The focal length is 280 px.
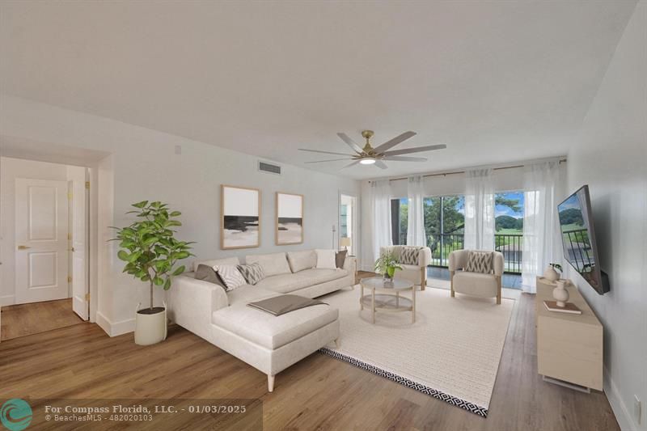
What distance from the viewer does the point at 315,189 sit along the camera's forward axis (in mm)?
6301

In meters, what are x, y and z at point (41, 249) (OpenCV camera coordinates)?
(-4.77, 0.57, 4.66)

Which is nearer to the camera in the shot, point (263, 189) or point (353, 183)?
point (263, 189)

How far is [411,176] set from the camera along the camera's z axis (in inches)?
267

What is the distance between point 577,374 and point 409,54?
285 cm

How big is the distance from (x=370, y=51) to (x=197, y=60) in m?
1.30

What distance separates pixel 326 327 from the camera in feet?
9.21

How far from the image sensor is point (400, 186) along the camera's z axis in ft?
23.5

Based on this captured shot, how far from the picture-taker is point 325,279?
487 cm

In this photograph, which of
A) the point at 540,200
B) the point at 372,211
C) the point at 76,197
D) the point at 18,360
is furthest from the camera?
the point at 372,211

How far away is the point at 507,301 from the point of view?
4820 millimetres

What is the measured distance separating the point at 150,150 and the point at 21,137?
3.73 ft

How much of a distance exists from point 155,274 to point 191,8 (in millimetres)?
2871

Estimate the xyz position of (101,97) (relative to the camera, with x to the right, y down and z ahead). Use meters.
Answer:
(-2.19, -1.16, 2.71)

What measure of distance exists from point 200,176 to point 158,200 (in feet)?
2.31

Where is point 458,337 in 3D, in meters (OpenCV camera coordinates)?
(1.61, 1.46, 3.30)

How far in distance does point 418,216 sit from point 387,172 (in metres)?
1.28

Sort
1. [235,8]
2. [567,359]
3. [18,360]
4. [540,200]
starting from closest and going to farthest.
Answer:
1. [235,8]
2. [567,359]
3. [18,360]
4. [540,200]

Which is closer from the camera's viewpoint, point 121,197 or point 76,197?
point 121,197

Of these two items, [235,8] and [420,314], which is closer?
[235,8]

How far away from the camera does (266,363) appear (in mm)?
2275

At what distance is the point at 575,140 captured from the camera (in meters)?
3.90

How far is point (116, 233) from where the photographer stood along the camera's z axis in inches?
131
